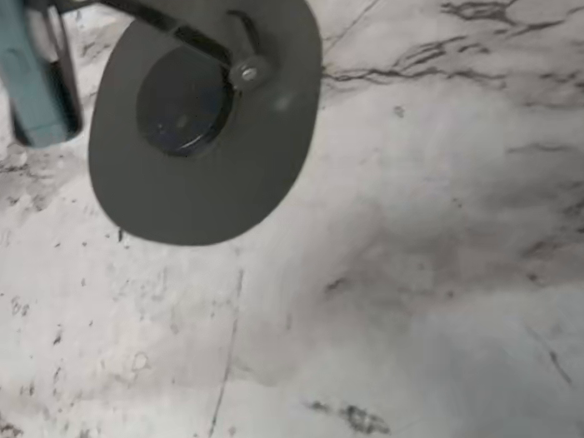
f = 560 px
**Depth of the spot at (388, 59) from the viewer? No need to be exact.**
Somewhere near 15 cm.

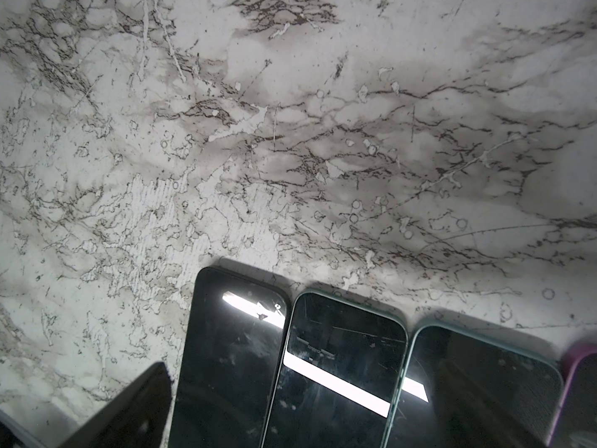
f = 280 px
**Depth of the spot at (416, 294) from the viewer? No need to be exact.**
Somewhere near 17 cm.

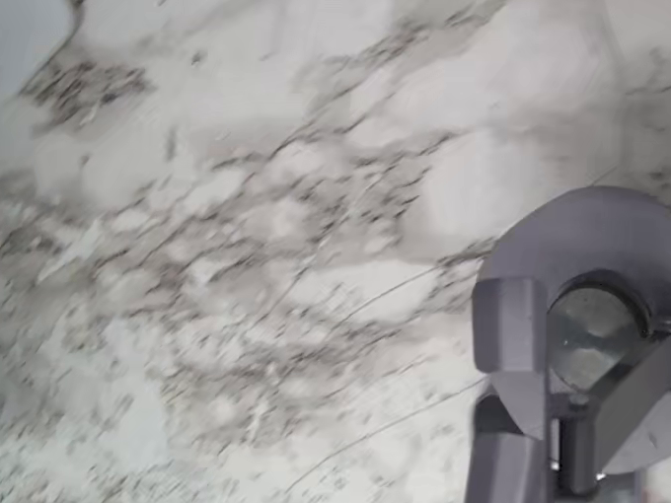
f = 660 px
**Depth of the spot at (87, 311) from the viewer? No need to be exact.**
Somewhere near 38 cm.

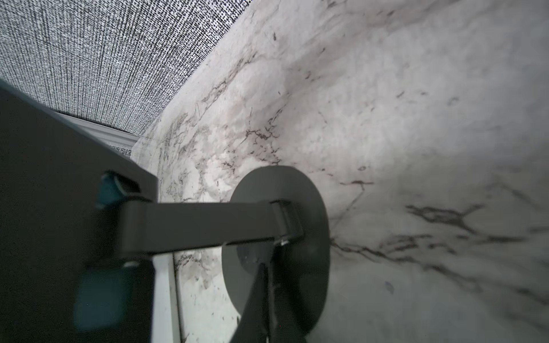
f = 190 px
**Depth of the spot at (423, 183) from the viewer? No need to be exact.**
Somewhere near 6 cm.

